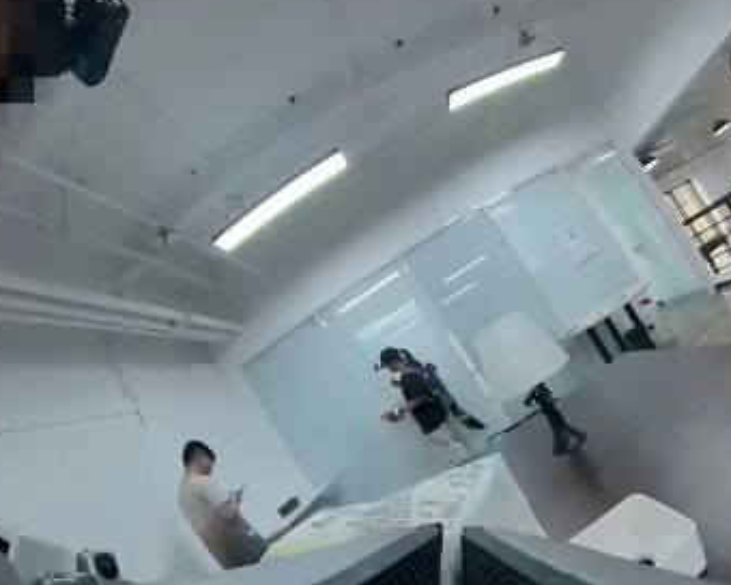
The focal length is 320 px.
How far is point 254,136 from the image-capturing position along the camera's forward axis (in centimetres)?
278.6

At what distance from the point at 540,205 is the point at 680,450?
11.088ft

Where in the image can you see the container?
(639, 530)

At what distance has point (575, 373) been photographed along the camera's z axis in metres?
2.681

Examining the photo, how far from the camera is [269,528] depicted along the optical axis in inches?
90.44

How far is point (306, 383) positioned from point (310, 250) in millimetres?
1373

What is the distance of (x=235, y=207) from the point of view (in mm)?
2969

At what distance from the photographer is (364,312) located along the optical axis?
3285mm

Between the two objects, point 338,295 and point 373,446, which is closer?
point 373,446

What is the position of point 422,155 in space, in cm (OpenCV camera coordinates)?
(56.9, -151.5, 353.2)

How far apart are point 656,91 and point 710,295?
235.7 cm

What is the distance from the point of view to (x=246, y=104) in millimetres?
2537

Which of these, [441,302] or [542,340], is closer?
[542,340]

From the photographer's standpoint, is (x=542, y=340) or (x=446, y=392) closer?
(x=542, y=340)

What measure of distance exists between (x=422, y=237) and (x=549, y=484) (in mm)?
2987

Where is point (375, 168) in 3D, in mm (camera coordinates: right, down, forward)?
(72, -1347, 3590)

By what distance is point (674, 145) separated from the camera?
3.475 metres

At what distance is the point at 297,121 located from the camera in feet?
9.294
